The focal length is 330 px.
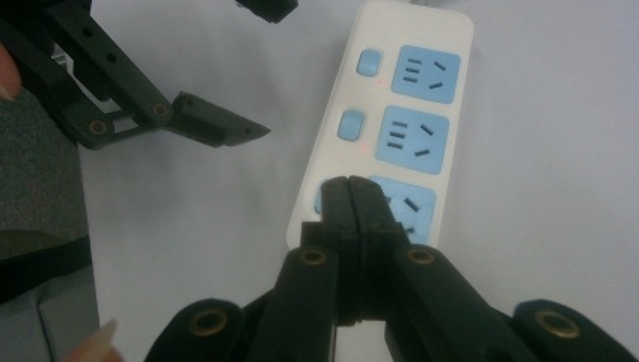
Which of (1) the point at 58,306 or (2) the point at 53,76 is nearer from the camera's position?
(2) the point at 53,76

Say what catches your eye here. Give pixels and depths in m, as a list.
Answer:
- strip [407, 113]: 0.175 m

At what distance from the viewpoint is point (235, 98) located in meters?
0.217

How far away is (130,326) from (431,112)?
198 mm

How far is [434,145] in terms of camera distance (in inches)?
6.61

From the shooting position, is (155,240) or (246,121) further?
(155,240)

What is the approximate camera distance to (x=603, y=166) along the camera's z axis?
7.47 inches

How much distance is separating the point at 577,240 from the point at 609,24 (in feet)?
0.511

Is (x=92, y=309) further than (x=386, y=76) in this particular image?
Yes

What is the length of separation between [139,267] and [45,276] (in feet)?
0.683

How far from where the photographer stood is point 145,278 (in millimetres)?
182

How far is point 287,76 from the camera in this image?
22.1 cm

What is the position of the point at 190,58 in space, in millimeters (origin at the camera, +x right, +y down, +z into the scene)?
(-90, -87, 229)

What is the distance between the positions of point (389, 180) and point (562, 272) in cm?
10.7

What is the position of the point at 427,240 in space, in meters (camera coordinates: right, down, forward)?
(0.051, 0.027, 0.153)

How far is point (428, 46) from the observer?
0.619 ft

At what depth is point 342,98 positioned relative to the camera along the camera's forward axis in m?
0.181

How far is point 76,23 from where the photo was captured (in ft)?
0.366
